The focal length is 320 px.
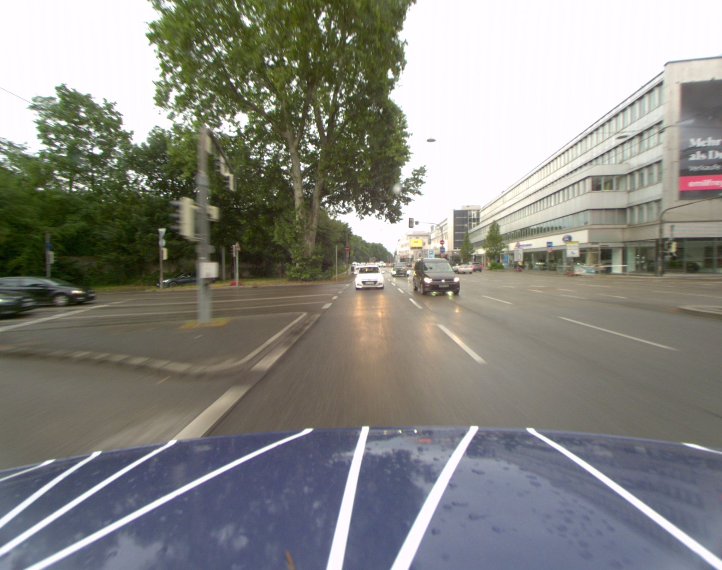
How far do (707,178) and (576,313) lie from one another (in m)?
30.6

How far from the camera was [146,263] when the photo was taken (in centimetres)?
2961

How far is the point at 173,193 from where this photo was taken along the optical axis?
35.1 m

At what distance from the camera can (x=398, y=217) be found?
113ft

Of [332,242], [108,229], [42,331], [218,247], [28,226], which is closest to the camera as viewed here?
[42,331]

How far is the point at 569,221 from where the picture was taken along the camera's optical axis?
125ft

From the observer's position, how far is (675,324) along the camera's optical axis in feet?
25.4

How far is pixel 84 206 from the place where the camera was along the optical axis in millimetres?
28232

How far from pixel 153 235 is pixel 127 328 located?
2089 centimetres

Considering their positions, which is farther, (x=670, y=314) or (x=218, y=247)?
(x=218, y=247)

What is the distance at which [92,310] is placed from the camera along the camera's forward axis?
14.3 m

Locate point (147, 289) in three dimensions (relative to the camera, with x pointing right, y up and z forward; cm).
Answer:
(-1588, -32, 2431)

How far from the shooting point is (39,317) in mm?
12551

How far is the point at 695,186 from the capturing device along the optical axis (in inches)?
1057

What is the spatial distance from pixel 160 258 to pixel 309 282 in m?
14.3

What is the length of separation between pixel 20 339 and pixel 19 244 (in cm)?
2299

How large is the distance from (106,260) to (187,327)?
2602cm

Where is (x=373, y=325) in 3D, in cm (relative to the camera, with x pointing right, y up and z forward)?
(35, -110, 886)

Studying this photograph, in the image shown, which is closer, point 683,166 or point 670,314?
point 670,314

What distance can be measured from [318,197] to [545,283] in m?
18.7

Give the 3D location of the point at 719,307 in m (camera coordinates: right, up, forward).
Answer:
(11.48, -0.70, 10.16)

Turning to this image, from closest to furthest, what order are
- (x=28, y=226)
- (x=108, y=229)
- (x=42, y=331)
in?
(x=42, y=331)
(x=28, y=226)
(x=108, y=229)

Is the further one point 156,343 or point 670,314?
point 670,314
